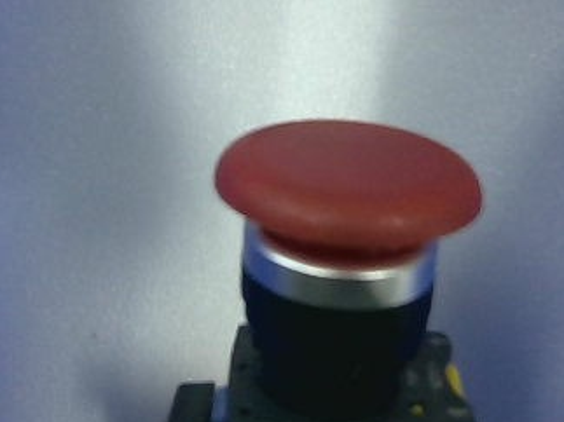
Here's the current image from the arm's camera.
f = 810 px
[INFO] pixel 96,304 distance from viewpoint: 21.9 cm.
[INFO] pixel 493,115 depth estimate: 20.5 cm.
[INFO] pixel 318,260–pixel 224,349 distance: 10.1 cm.
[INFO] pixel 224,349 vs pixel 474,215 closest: Pixel 474,215.
